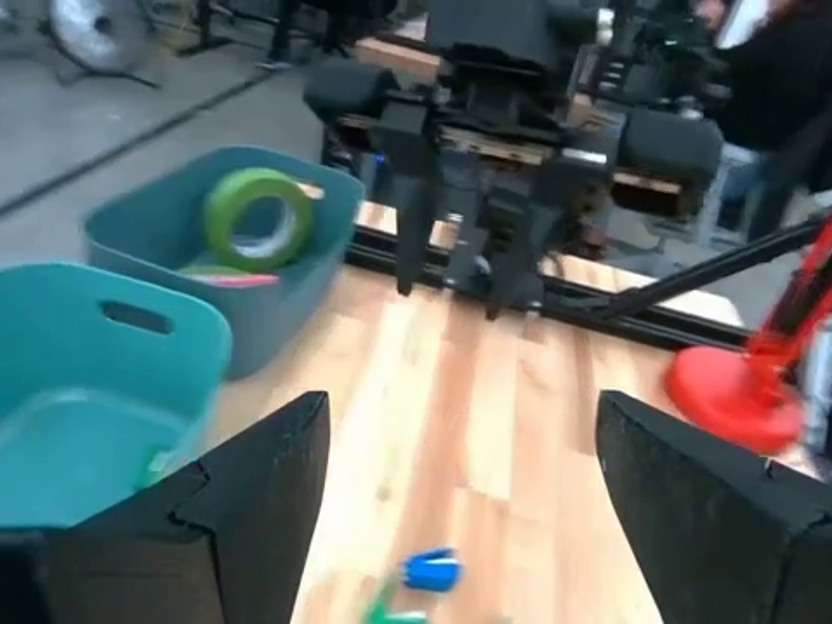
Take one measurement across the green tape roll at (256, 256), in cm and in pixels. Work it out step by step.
True size: about 12.1 cm
Opposite edges: (205, 220), (311, 220)
Size in the image = 311 - 205 = 106 px
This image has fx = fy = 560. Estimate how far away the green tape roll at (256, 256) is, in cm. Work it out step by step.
Depth = focal length * true size / size in the image = 560 * 12.1 / 106 = 63.9 cm
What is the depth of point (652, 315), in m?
0.725
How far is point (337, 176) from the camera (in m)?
0.647
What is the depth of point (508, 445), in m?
0.523
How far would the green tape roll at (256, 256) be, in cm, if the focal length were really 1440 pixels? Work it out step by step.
Depth = focal length * true size / size in the image = 1440 * 12.1 / 106 = 164.4 cm
